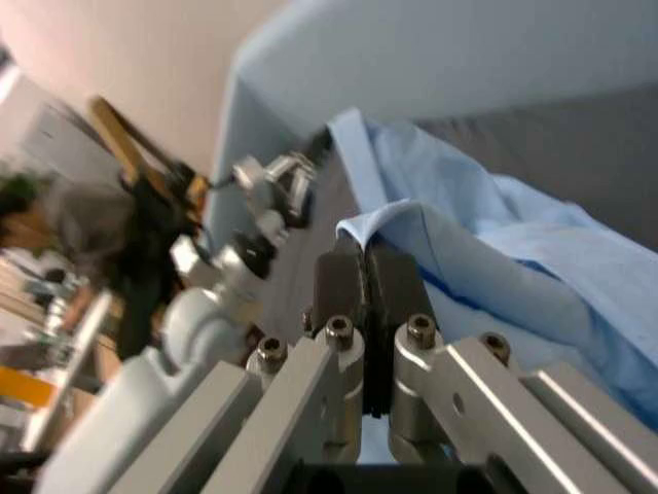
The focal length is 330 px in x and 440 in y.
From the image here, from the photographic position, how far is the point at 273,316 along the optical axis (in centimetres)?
97.6

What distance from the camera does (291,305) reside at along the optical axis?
937 millimetres

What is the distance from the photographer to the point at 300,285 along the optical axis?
3.060 feet

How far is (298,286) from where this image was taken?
936 mm
